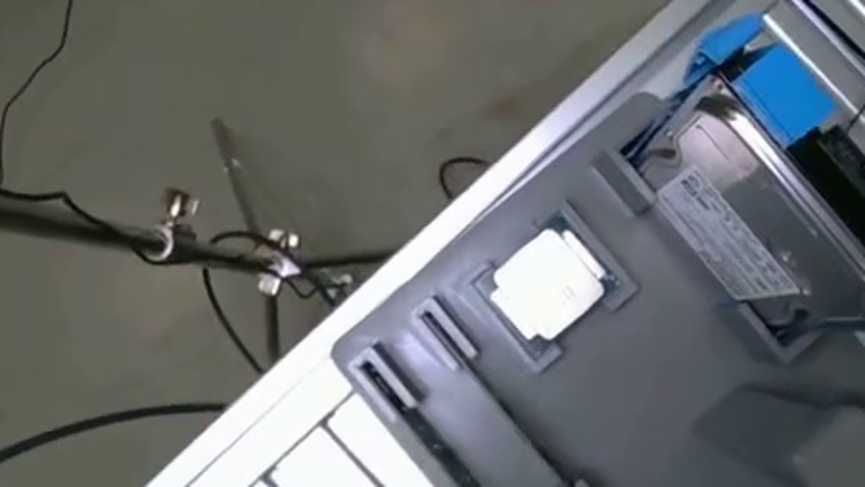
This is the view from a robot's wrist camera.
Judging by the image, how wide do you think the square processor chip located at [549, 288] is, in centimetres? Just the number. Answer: 5.3
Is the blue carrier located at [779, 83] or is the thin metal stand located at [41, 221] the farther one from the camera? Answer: thin metal stand
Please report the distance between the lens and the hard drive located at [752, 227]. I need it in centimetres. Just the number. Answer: 27.1
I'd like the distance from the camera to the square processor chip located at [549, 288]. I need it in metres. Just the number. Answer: 0.358
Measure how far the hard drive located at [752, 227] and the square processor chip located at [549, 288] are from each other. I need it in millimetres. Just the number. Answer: 112
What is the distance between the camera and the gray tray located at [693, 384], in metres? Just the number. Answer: 0.369
